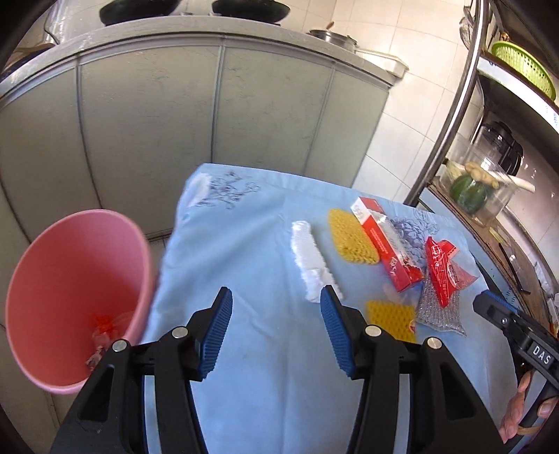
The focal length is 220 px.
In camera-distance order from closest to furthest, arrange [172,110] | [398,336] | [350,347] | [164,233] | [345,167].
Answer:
[350,347]
[398,336]
[172,110]
[164,233]
[345,167]

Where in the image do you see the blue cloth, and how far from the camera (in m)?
[262, 349], 0.157 m

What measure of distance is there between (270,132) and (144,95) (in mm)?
427

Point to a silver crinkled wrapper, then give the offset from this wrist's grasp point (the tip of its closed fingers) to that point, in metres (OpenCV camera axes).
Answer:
(437,311), offset (0.198, 0.057, 0.072)

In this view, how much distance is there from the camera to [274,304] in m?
0.188

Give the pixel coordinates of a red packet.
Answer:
(442, 272)

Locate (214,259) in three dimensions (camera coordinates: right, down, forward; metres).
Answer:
(-0.061, 0.022, 0.202)

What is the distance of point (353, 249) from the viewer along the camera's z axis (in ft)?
0.751

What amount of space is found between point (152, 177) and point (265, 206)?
496mm

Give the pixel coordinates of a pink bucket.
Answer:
(70, 297)

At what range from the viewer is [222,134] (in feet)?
1.940

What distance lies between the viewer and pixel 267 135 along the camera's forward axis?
2.206 feet

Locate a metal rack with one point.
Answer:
(465, 87)

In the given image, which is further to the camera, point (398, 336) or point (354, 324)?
point (398, 336)

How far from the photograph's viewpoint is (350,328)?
80mm

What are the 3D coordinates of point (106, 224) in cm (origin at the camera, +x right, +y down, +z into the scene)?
(-21.8, -1.6, 21.1)

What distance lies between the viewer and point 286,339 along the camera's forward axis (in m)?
0.167

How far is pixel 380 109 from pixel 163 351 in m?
1.113

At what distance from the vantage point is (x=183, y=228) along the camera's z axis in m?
0.217

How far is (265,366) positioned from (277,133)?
0.705 metres

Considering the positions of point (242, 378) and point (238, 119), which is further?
point (238, 119)

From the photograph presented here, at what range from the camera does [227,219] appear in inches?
9.43

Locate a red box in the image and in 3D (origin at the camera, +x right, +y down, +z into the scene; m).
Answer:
(384, 244), at (0.129, 0.009, 0.238)
